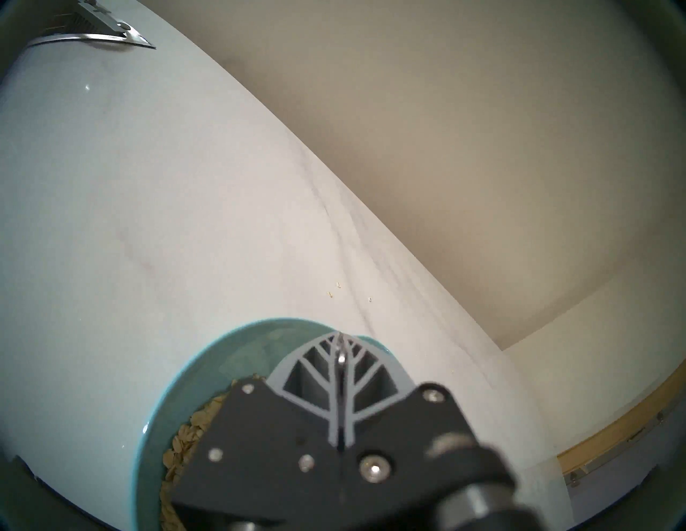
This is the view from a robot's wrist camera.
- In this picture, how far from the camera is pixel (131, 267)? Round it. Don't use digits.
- sixteen centimetres
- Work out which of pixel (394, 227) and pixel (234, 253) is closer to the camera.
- pixel (234, 253)
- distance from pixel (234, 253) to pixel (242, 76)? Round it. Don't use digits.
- seventy-nine centimetres
